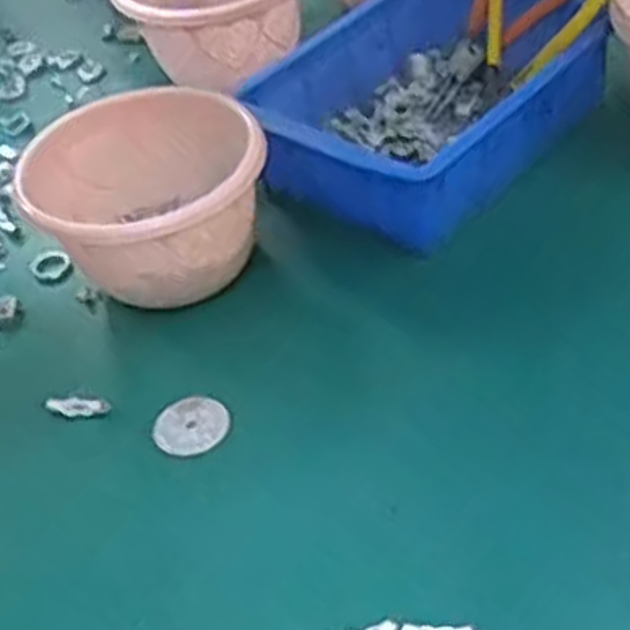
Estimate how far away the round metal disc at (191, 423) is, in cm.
56.2
